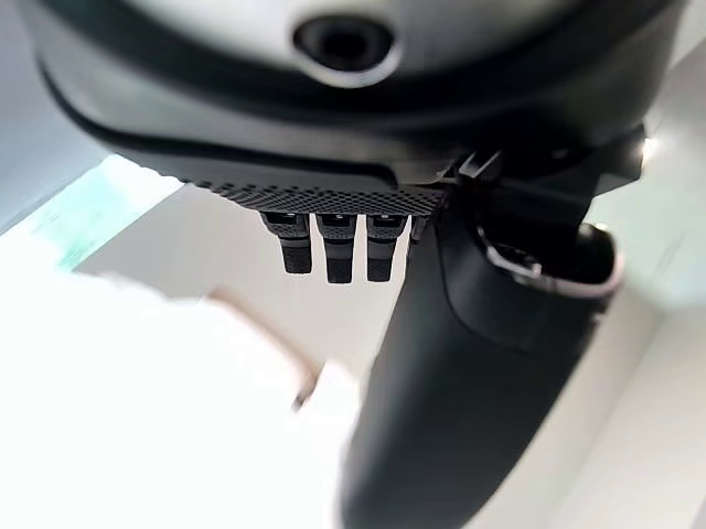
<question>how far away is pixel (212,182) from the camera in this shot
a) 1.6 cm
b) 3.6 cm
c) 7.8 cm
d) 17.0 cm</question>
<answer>c</answer>
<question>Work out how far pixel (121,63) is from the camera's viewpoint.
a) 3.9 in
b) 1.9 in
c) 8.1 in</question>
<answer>b</answer>
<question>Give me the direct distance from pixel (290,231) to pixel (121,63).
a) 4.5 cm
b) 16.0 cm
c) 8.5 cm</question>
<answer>c</answer>
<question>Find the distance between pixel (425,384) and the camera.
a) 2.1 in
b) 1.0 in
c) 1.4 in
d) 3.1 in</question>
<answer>d</answer>
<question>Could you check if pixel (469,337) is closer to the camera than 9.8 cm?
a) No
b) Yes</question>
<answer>b</answer>
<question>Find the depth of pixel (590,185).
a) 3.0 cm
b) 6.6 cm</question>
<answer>b</answer>
